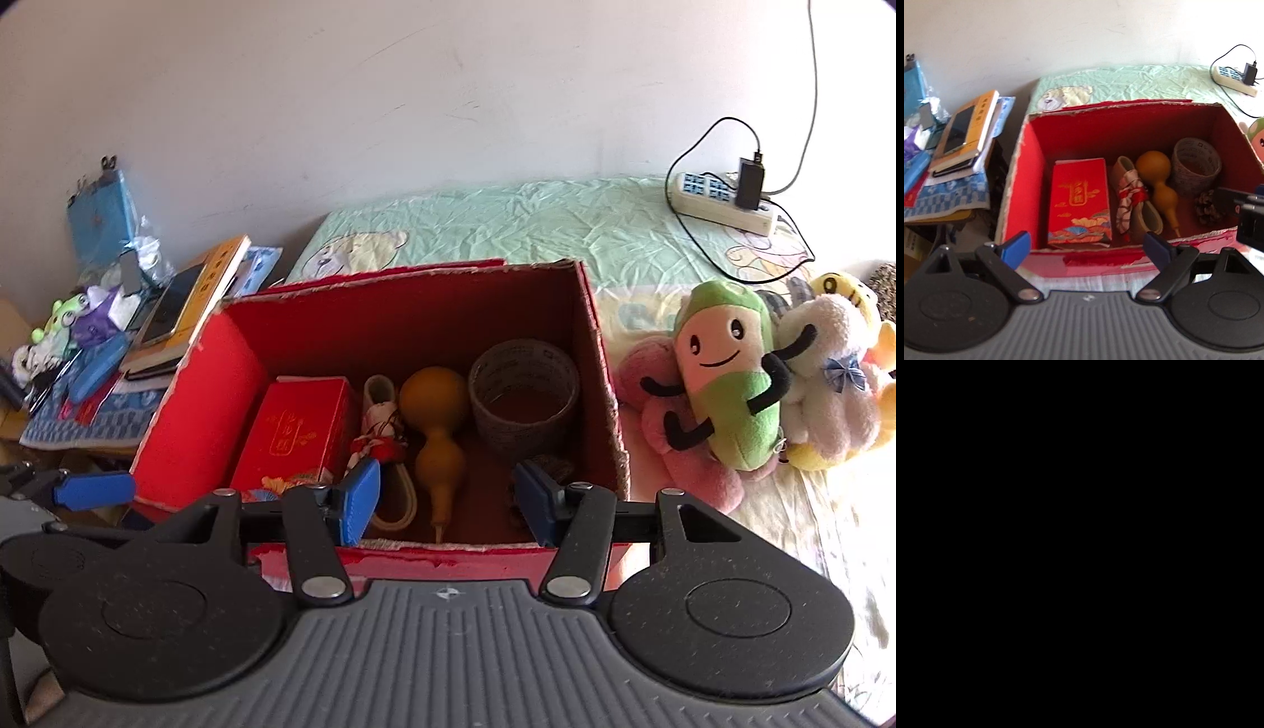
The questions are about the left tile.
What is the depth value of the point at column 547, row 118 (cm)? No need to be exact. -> 56 cm, roughly.
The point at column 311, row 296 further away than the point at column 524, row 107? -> No
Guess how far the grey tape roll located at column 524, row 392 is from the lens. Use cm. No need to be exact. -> Roughly 36 cm.
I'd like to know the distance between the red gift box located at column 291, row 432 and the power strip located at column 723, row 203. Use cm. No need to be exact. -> They're about 62 cm apart.
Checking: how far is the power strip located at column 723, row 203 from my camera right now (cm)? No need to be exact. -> I'd say 47 cm.
